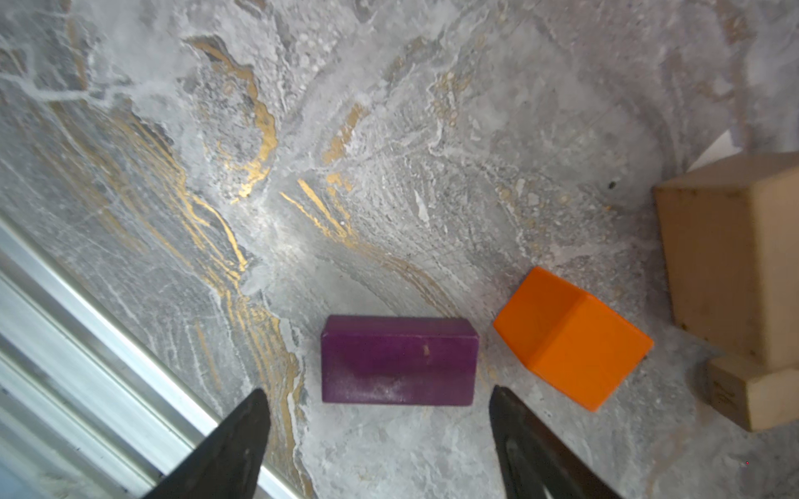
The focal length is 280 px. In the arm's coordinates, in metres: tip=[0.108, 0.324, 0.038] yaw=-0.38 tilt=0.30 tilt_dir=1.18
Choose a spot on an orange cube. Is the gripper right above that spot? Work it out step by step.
Orange cube: at (570, 339)
Where the gripper would land: (384, 385)
Gap right in the image ≈ 0.058 m
Gap up in the image ≈ 0.025 m
Image right, in the arm's axes = (cos(yaw), sin(yaw)) = (cos(-0.38), sin(-0.38)) = (0.929, -0.371)
Image up, in the arm's axes = (-sin(yaw), cos(yaw)) = (0.371, 0.929)
Move = gap right · image right + gap up · image up = 0.058 · (0.929, -0.371) + 0.025 · (0.371, 0.929) = (0.063, 0.002) m
New position = tip + move = (0.108, 0.324) + (0.063, 0.002) = (0.171, 0.326) m
Length of the move = √(0.063² + 0.002²) = 0.063 m
Lined up (within 0.02 m)? 0.063 ≥ 0.02, so no
